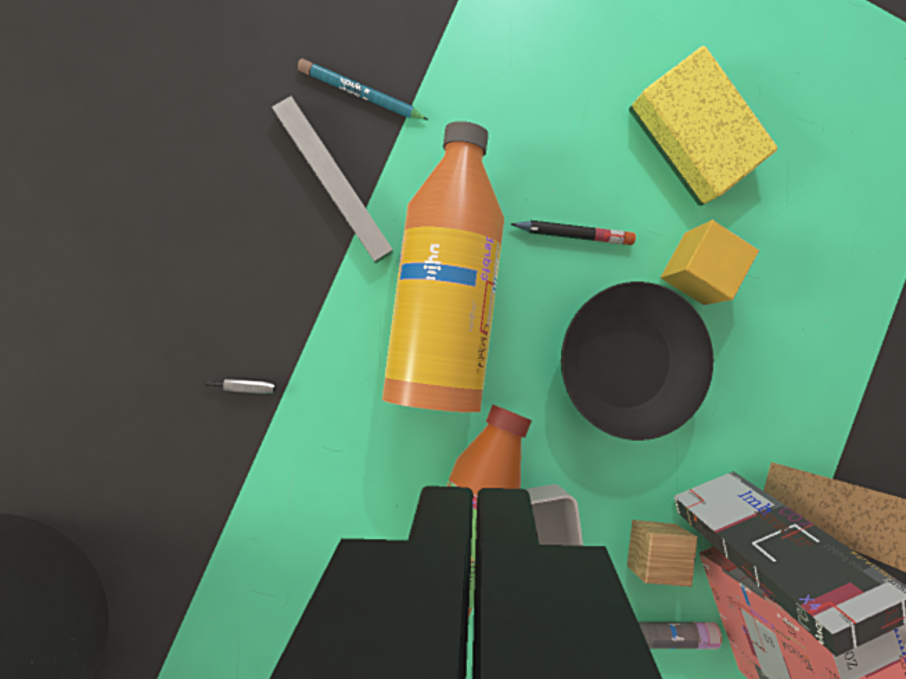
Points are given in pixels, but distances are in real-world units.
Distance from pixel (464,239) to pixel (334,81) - 16.1 centimetres
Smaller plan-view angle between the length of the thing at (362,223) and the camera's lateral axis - 56 degrees
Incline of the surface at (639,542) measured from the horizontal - 90 degrees
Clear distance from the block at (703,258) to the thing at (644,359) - 1.4 centimetres
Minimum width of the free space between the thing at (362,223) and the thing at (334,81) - 2.3 centimetres
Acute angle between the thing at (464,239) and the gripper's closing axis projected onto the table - 85 degrees
